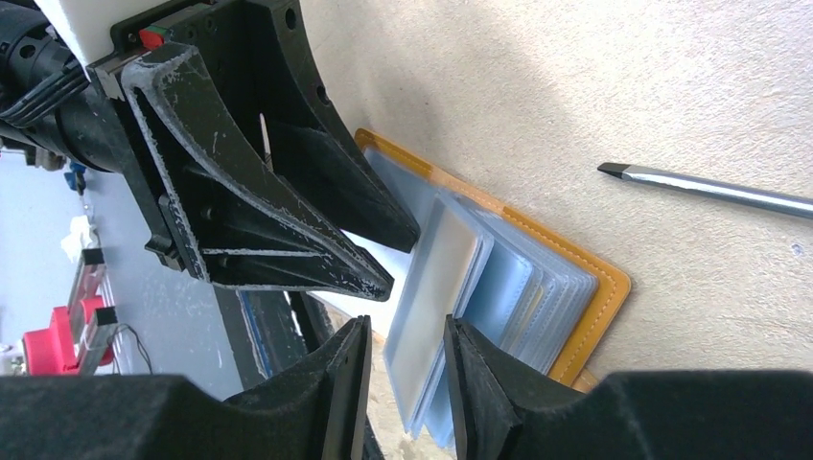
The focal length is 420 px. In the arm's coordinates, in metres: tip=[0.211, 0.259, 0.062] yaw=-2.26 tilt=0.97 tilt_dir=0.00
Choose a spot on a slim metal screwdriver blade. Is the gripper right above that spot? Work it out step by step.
Slim metal screwdriver blade: at (783, 203)
Spot straight below the gripper: (445, 297)
Offset right in the picture ≈ 0.098 m
Offset up in the picture ≈ 0.039 m
Picture right, in the arm's axes = (cos(yaw), sin(yaw)) = (cos(-2.26), sin(-2.26)) = (-0.636, -0.772)
Picture up, in the arm's axes = (-sin(yaw), cos(yaw)) = (0.772, -0.636)
Move = offset right × picture right + offset up × picture up = 0.098 × (-0.636, -0.772) + 0.039 × (0.772, -0.636) = (-0.032, -0.100) m
Target = tip + move = (0.211, 0.259) + (-0.032, -0.100) = (0.179, 0.159) m
Distance to move = √((-0.032)² + (-0.100)²) = 0.105 m
Lined up (within 0.02 m)? 0.105 ≥ 0.02, so no
